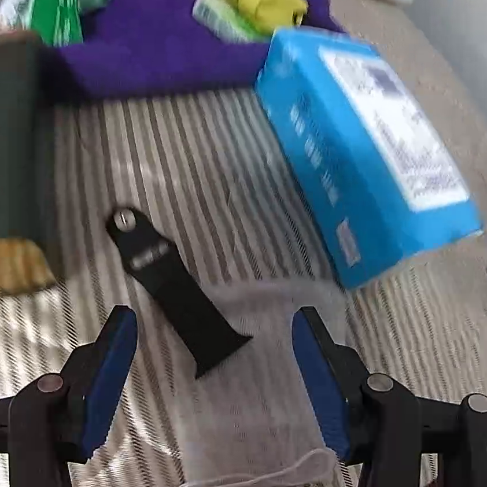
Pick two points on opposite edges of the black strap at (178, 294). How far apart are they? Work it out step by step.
Real size ≈ 9.0 cm
Opposite edges: (116, 207), (224, 358)
Apparent size = √((224 - 116)² + (358 - 207)²) = 186 px
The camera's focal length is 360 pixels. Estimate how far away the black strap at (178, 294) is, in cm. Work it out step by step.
Distance from the camera = focal length × real size / apparent size = 360 × 9.0 / 186 = 17.4 cm
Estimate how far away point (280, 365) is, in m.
0.160
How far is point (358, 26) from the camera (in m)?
0.358
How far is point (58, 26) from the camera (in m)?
0.195
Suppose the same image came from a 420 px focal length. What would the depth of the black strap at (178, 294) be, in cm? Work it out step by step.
Distance from the camera = focal length × real size / apparent size = 420 × 9.0 / 186 = 20.3 cm
